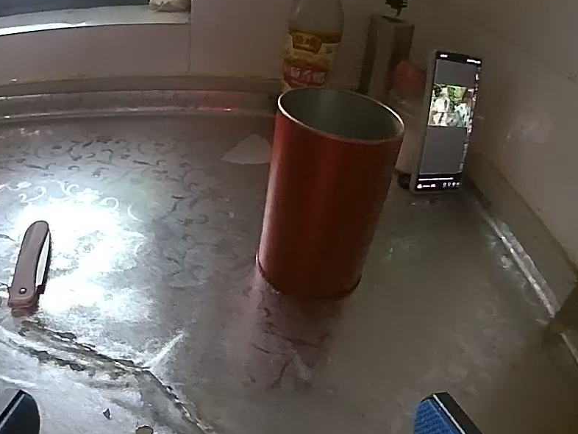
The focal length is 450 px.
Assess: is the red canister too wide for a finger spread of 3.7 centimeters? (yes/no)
Yes

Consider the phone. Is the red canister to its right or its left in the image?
Left

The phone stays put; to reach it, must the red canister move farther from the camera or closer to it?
Farther

